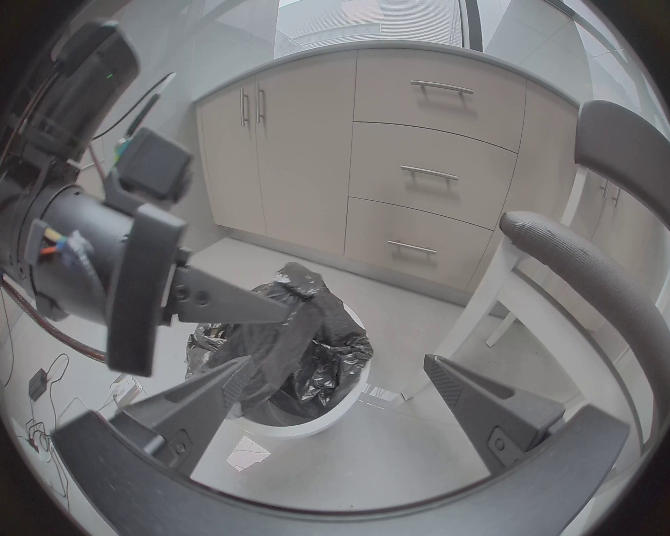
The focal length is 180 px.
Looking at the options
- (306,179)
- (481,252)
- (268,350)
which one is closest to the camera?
(268,350)

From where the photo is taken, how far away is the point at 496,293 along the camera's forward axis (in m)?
0.17

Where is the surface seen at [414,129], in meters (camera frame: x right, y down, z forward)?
(0.203, -0.359, 0.369)

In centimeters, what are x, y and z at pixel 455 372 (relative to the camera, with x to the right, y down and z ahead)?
(5.2, 4.4, 6.3)

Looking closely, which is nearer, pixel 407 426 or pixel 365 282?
pixel 407 426

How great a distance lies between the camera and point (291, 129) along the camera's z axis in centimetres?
48.8

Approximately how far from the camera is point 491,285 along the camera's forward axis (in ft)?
0.56

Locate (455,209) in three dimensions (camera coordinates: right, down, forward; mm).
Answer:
(337, -166, 434)

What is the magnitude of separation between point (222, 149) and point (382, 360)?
101.6 centimetres

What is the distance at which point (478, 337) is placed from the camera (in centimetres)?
50.7

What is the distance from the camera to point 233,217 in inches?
32.34

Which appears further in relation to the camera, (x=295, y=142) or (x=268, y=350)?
(x=295, y=142)

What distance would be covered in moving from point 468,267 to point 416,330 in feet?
0.88

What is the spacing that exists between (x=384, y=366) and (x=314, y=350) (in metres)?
0.32

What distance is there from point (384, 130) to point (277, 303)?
1.680 ft

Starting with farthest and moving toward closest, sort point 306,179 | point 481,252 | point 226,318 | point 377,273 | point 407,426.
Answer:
point 377,273
point 306,179
point 481,252
point 407,426
point 226,318

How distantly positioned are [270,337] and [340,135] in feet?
1.79

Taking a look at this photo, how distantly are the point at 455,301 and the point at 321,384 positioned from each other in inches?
26.21

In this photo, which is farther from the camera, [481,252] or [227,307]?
[481,252]

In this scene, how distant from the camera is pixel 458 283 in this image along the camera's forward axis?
1.773 ft

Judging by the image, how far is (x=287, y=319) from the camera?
0.425ft

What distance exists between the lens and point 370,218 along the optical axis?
22.05 inches

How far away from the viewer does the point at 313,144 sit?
0.49m
